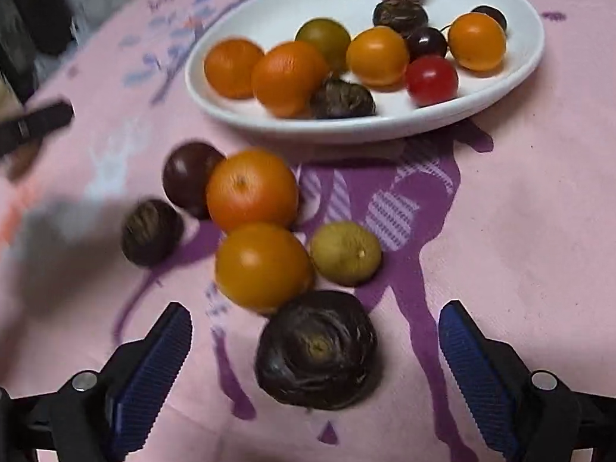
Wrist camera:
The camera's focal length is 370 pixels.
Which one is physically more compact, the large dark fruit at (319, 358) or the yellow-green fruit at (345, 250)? The yellow-green fruit
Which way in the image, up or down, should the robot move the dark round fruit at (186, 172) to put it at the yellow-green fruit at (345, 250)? Down
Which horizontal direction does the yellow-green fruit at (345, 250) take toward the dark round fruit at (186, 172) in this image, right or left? Left
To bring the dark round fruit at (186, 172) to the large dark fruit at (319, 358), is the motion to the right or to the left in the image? Right
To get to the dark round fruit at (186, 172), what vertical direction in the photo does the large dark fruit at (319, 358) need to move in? Up
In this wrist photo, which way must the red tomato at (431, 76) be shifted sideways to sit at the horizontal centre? Left
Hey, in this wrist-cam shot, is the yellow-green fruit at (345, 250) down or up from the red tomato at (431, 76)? Down
